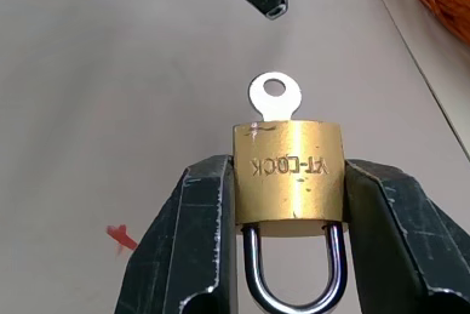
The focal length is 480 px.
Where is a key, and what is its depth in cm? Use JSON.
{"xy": [274, 95], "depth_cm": 11.6}
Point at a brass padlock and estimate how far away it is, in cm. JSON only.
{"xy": [290, 172], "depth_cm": 9.6}
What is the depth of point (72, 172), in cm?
19.7
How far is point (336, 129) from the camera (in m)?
0.11
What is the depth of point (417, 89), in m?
0.31
